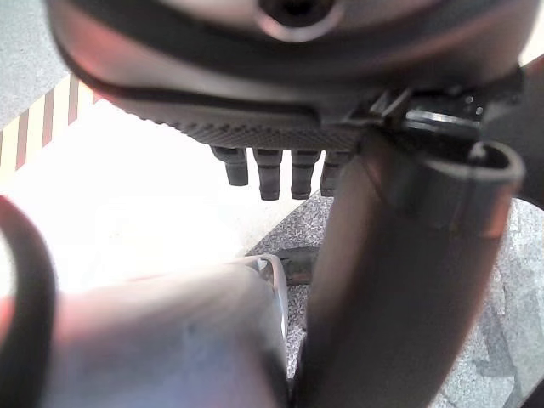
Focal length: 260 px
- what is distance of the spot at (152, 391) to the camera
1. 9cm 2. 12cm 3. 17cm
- 1
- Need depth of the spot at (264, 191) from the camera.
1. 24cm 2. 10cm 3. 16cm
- 3
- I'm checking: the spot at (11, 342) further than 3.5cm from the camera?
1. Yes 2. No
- 1
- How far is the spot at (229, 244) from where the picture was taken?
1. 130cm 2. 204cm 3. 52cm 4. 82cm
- 3
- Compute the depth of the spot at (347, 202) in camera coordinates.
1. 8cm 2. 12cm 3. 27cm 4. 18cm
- 1
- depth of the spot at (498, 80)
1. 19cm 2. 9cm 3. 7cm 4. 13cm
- 3
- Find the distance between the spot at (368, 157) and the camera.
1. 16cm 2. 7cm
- 2
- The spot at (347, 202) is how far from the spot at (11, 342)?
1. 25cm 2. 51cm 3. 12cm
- 3
